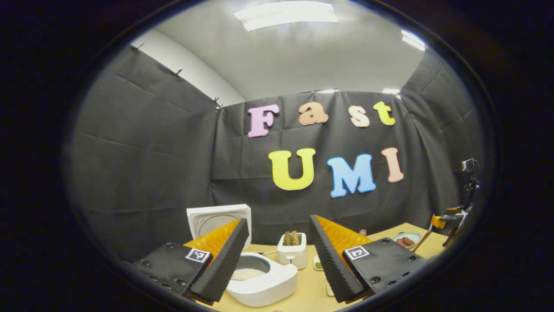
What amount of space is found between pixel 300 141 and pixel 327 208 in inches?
23.75

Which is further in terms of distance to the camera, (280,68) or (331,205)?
(280,68)

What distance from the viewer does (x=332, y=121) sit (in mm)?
1048

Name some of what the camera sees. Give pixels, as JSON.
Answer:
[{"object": "white rice cooker", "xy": [262, 279]}]

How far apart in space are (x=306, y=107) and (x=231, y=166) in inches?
34.13

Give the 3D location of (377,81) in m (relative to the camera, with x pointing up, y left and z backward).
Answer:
(1.764, -2.055, -1.859)

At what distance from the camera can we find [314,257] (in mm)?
536

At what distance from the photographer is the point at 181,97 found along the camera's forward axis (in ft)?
2.727

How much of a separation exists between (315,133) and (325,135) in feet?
0.269

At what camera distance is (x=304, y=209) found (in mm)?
891

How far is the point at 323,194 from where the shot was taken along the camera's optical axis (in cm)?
89.8

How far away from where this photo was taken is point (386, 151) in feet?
2.807

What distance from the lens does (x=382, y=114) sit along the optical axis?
0.950m

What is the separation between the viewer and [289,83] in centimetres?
250.2

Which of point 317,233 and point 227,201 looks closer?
point 317,233

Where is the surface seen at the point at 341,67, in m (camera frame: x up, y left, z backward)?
(1.820, -1.154, -1.797)

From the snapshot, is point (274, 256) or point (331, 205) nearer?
point (274, 256)

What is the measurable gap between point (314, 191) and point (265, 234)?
0.512 meters
